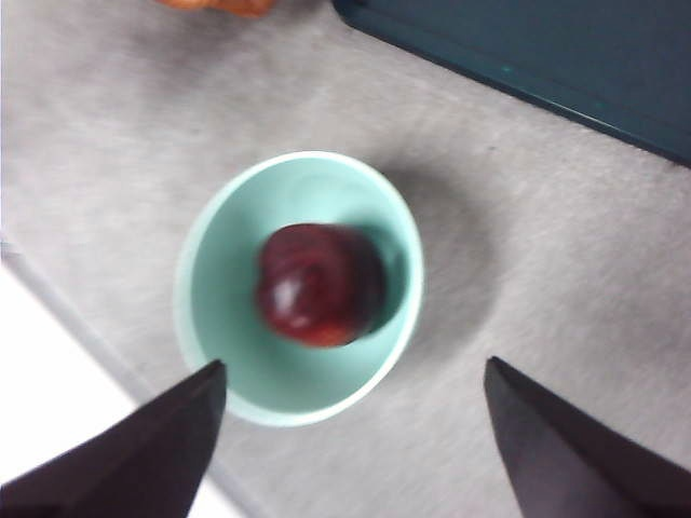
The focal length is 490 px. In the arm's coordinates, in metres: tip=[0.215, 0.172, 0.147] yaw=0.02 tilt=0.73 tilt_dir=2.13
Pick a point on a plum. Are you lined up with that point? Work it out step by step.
Plum: pixel (320, 284)
Where the gripper would land, going straight down: (463, 375)
Offset right in the picture ≈ -0.047 m
Offset up in the picture ≈ 0.038 m
Picture right, in the arm's axes = (cos(yaw), sin(yaw)) = (cos(0.02), sin(0.02)) = (1.000, 0.020)
Picture up, in the arm's axes = (-sin(yaw), cos(yaw)) = (-0.020, 1.000)
Move = offset right * picture right + offset up * picture up = -0.047 * (1.000, 0.020) + 0.038 * (-0.020, 1.000) = (-0.048, 0.037) m
Target = tip + move = (0.215, 0.172) + (-0.048, 0.037) = (0.167, 0.209) m
Distance to move = sqrt((-0.048)^2 + 0.037^2) = 0.061 m
Lined up (within 0.02 m)? 0.061 >= 0.02, so no
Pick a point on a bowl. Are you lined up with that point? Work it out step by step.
Bowl: pixel (215, 324)
Where the gripper would land, going straight down: (463, 375)
Offset right in the picture ≈ -0.121 m
Offset up in the picture ≈ 0.025 m
Picture right, in the arm's axes = (cos(yaw), sin(yaw)) = (cos(0.02), sin(0.02)) = (1.000, 0.020)
Picture up, in the arm's axes = (-sin(yaw), cos(yaw)) = (-0.020, 1.000)
Move = offset right * picture right + offset up * picture up = -0.121 * (1.000, 0.020) + 0.025 * (-0.020, 1.000) = (-0.121, 0.023) m
Target = tip + move = (0.215, 0.172) + (-0.121, 0.023) = (0.094, 0.195) m
Distance to move = sqrt((-0.121)^2 + 0.023^2) = 0.123 m
Lined up (within 0.02 m)? 0.123 >= 0.02, so no
